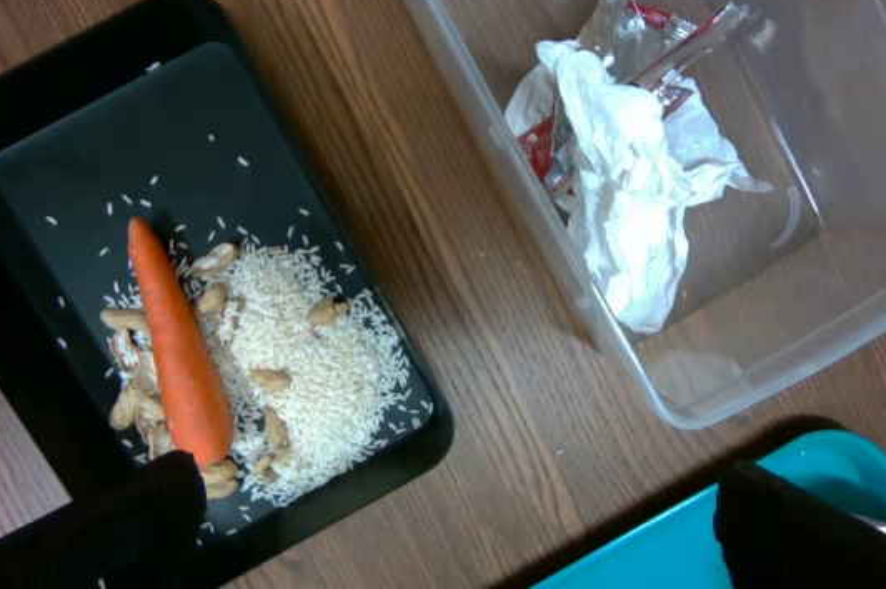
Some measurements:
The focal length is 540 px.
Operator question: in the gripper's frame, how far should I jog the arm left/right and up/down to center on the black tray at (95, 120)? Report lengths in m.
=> 0.198 to the left / 0.027 up
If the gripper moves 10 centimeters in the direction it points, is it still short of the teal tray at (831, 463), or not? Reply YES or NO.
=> YES.
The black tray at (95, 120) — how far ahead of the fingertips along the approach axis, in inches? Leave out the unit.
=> 9.1
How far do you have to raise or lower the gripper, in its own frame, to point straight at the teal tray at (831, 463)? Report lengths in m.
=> 0.171 down
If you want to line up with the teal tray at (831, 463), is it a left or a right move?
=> right
